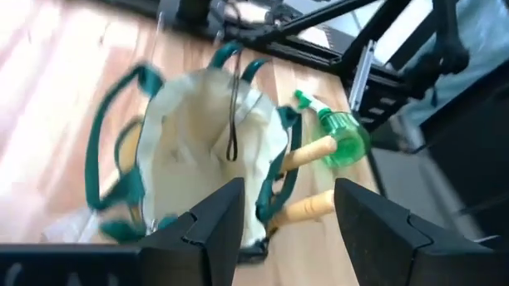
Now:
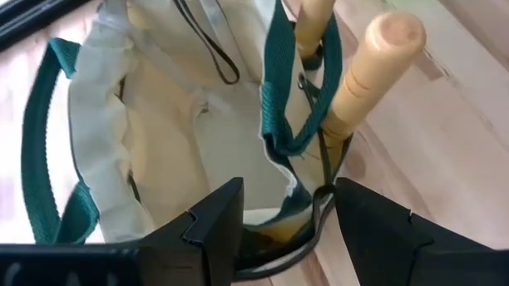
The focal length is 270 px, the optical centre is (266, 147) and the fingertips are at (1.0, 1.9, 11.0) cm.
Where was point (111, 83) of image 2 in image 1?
[167, 115]
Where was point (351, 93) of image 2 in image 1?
[305, 210]
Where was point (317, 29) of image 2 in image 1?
[293, 169]
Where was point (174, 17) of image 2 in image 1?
[220, 102]
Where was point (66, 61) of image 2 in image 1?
[152, 86]
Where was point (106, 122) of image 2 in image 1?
[154, 135]
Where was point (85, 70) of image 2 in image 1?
[161, 98]
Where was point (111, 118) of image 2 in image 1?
[156, 133]
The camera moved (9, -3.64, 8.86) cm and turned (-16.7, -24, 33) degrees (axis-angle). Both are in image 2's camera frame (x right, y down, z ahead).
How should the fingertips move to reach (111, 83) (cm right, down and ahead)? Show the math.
In image 1: (167, 115)
Lens distortion: small
Without the rotation = (167, 115) rotated by (16.7, 24, -33) degrees = (253, 67)
Disparity in x = 253 - 111 = 142 px
Pixels from centre = 253 - 266 = -13 px
Depth = (focal length × move right - pixels from centre × move ahead) / disparity = (270 × 9 - (-13) × 8.86) / 142 = (2430 - (-115.18)) / 142 = 2545.18 / 142 = 17.9 cm
Right of the camera = (x - centre x) × depth / focal length = (111 - 266) × 17.9 / 270 = -10.3 cm
Down from the camera = (y - centre y) × depth / focal length = (83 - 147) × 17.9 / 270 = -4.2 cm
Offset = (right, down, depth) - fingertips = (-10.3, -4.2, 17.9) - (1.0, 1.9, 11.0) = (-11.3, -6.1, 6.9) cm
Would closing now pinch that exact spot? no
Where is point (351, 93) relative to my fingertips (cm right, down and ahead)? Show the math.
In image 1: (305, 210)
Lens distortion: small
Without the rotation = (305, 210) rotated by (16.7, 24, -33) degrees = (440, 64)
Disparity in x = 440 - 351 = 89 px
Pixels from centre = 440 - 266 = 174 px
Depth = (focal length × move right - pixels from centre × move ahead) / disparity = (270 × 9 - 174 × 8.86) / 89 = (2430 - 1541.64) / 89 = 888.36 / 89 = 10.0 cm
Right of the camera = (x - centre x) × depth / focal length = (351 - 266) × 10.0 / 270 = 3.1 cm
Down from the camera = (y - centre y) × depth / focal length = (93 - 147) × 10.0 / 270 = -2.0 cm
Offset = (right, down, depth) - fingertips = (3.1, -2.0, 10.0) - (1.0, 1.9, 11.0) = (2.1, -3.9, -1.0) cm
Would closing now pinch that exact spot? no
